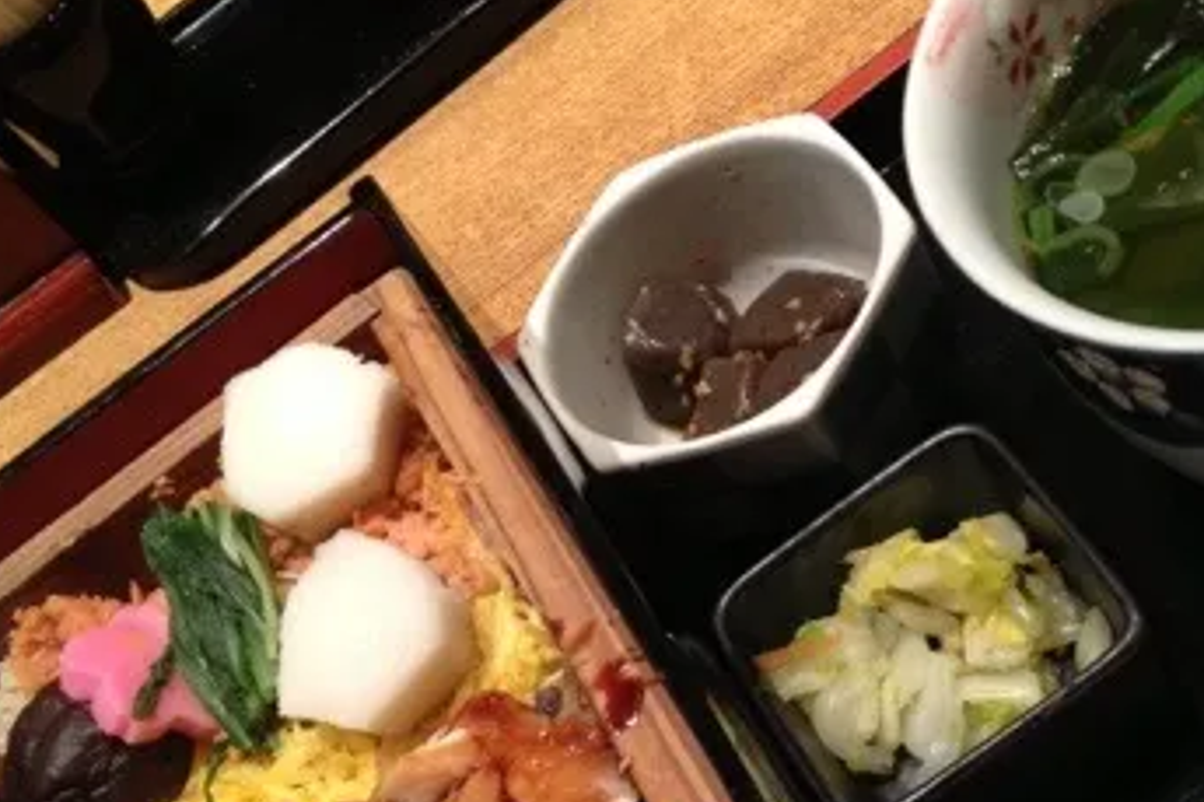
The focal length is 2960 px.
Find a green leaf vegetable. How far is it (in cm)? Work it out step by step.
Pixel: (218, 618)
Endpoints: (194, 506), (246, 751)
Size in the image = sqrt((246 - 194)**2 + (751 - 506)**2) = 250 px
Actual size ~ 4.1 cm
Depth = focal length * actual size / size in the image = 2960 * 4.1 / 250 = 48.5 cm
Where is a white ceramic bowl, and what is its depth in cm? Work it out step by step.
Pixel: (740, 253)
Endpoints: (558, 418), (873, 169)
Size in the image = sqrt((873 - 558)**2 + (418 - 169)**2) = 402 px
Actual size ~ 7.1 cm
Depth = focal length * actual size / size in the image = 2960 * 7.1 / 402 = 52.3 cm
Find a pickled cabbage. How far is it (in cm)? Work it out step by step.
Pixel: (936, 649)
Endpoints: (799, 709), (1069, 590)
Size in the image = sqrt((1069 - 799)**2 + (709 - 590)**2) = 295 px
Actual size ~ 4.7 cm
Depth = focal length * actual size / size in the image = 2960 * 4.7 / 295 = 47.2 cm
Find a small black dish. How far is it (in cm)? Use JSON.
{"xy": [1013, 747], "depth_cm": 45.8}
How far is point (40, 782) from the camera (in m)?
0.476
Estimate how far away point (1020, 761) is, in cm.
46.2
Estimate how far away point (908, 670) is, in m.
0.470
